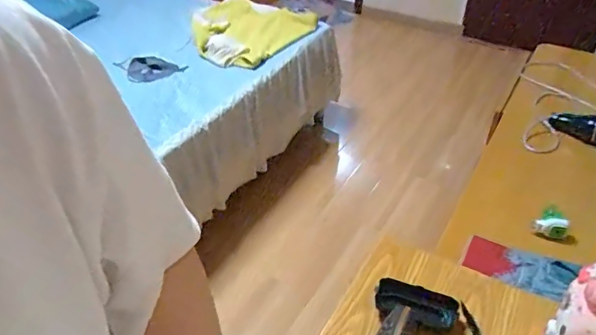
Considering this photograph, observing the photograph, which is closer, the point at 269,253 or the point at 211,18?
the point at 269,253

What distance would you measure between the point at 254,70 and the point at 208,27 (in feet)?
1.167

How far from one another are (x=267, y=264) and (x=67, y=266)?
1.595 m

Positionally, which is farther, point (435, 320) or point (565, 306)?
point (435, 320)

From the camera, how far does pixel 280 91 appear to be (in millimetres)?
1856

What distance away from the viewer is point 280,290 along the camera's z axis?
173.6 centimetres

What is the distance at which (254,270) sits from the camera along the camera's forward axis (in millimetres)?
1782

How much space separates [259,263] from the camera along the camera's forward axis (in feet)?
5.882

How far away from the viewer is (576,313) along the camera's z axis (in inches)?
19.99

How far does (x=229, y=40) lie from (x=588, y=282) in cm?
166.3

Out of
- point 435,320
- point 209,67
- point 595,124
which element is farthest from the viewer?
point 209,67

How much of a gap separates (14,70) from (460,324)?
581 millimetres

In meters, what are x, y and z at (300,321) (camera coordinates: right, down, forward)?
(0.009, 0.553, 1.673)

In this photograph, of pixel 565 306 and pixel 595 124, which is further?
pixel 595 124

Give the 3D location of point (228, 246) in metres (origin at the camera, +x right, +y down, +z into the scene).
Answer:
(-0.268, 0.306, 1.829)

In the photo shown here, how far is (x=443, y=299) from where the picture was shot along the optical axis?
63.2 centimetres

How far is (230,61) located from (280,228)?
68.0 cm

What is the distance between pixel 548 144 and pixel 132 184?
4.819 feet

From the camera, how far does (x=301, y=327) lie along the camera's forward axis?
1662 mm

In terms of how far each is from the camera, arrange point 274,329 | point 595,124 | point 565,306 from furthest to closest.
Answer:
point 274,329, point 595,124, point 565,306

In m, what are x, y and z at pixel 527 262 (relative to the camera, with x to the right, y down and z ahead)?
(0.441, 0.183, 0.877)

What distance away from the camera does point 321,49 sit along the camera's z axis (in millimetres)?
2195

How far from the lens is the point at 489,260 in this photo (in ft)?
3.023
